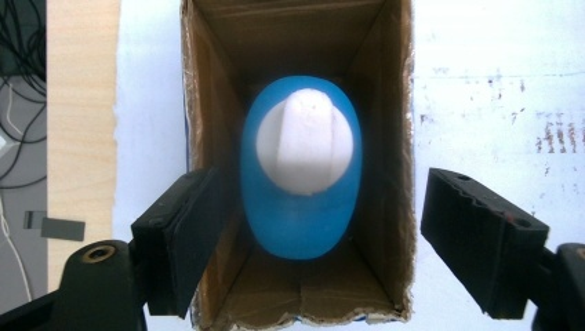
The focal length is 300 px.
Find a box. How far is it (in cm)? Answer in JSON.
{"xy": [254, 42], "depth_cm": 18.3}
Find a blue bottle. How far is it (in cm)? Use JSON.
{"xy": [301, 138], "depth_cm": 9.2}
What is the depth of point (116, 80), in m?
0.308
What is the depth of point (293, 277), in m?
0.183
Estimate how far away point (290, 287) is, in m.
0.168
